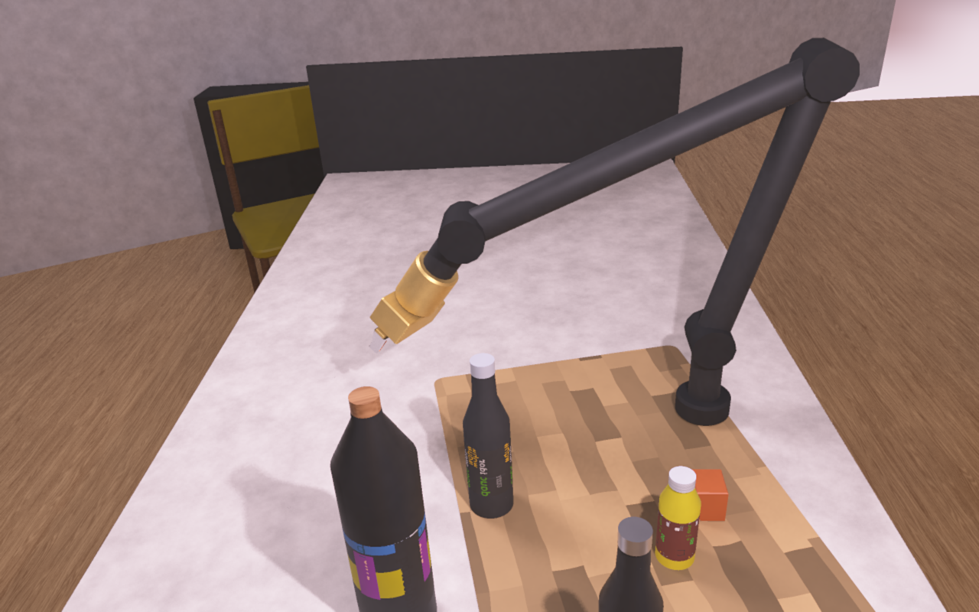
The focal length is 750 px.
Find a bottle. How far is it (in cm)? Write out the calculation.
Location: (487, 444)
Edge pixels: (463, 437), (510, 434)
Span in pixels = sqrt((510 - 463)^2 + (437 - 434)^2) = 47 px
Actual span: about 5.9 cm
Distance from the camera = focal length * actual span / span in pixels = 750 * 5.9 / 47 = 94.1 cm
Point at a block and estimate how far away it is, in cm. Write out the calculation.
Location: (711, 494)
Edge pixels: (708, 470), (715, 520)
Span in pixels = sqrt((715 - 708)^2 + (520 - 470)^2) = 50 px
Actual span: about 6.3 cm
Distance from the camera = focal length * actual span / span in pixels = 750 * 6.3 / 50 = 94.5 cm
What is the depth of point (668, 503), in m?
0.867
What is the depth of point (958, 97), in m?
5.117
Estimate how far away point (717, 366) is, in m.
1.086
